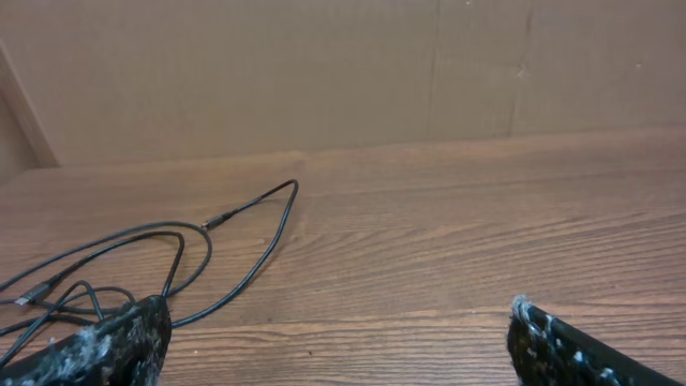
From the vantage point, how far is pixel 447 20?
1.737ft

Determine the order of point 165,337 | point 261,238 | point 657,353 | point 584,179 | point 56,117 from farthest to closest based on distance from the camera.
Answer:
point 56,117 > point 584,179 > point 261,238 > point 657,353 > point 165,337

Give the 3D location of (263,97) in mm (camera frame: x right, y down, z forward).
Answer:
(-134, -160, 575)

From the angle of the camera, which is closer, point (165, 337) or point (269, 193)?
point (165, 337)

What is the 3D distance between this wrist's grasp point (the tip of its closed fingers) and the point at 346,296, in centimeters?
23.2

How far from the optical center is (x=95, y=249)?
0.406 m

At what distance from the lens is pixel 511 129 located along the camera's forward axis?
617 millimetres

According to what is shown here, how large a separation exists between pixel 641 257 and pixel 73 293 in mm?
565

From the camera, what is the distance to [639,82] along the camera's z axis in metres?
0.583

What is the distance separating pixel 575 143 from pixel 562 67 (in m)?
0.127

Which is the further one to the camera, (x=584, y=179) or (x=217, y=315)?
(x=584, y=179)

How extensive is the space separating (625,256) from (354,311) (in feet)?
0.905

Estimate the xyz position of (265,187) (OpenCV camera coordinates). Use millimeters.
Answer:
(-116, -10, 510)

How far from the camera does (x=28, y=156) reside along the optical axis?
0.612 m

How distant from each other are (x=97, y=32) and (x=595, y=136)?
0.819m

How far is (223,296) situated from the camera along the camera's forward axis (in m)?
0.329

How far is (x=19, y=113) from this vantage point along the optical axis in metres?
0.574

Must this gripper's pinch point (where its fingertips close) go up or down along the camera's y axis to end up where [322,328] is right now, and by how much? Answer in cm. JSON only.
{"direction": "down", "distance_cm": 7.9}

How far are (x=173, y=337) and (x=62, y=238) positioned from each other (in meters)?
0.255

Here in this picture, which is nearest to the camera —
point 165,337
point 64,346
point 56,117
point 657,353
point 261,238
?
point 64,346

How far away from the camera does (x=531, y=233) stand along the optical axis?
1.253 ft

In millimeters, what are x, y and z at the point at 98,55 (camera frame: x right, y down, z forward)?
(-382, -215, 533)

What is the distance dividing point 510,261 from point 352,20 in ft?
1.330

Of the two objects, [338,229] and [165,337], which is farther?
[338,229]

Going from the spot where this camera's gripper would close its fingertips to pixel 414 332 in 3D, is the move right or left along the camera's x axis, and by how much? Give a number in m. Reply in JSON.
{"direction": "right", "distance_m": 0.058}

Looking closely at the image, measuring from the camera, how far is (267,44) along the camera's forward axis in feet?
1.760

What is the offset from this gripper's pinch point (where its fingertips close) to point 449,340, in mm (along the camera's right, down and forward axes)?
(84, 82, 178)
